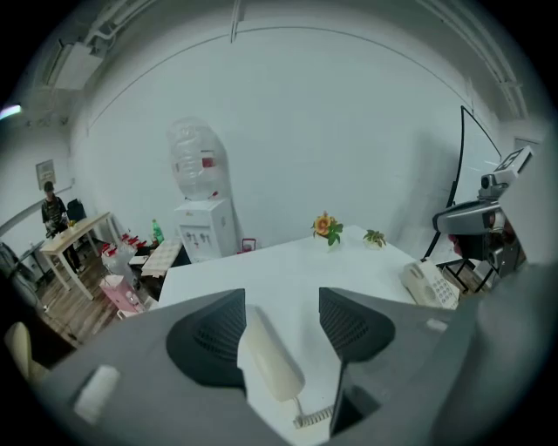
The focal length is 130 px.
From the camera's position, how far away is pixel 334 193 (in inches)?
34.21

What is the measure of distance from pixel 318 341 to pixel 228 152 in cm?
101.9

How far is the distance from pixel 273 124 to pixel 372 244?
84.9 centimetres

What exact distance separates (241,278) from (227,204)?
63.6cm

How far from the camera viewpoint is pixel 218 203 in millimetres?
764

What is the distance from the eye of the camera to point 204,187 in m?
0.713

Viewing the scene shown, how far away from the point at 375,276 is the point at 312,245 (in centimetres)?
25.6

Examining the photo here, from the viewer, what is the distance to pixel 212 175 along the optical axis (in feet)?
2.376

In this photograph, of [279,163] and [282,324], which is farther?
[279,163]

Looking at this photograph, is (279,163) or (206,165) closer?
(206,165)

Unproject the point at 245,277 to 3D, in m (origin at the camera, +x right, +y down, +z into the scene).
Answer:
(-0.104, 0.162, 0.371)

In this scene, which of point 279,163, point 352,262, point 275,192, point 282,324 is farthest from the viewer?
point 275,192

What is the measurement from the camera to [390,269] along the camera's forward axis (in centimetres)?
37.2

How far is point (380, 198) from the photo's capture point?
851mm

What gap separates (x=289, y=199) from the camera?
0.907 metres

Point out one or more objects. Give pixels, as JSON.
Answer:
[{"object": "handset", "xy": [269, 366]}]

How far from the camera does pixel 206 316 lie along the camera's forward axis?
0.050m

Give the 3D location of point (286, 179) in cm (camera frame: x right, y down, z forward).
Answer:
(4.2, -29.9, 84.9)
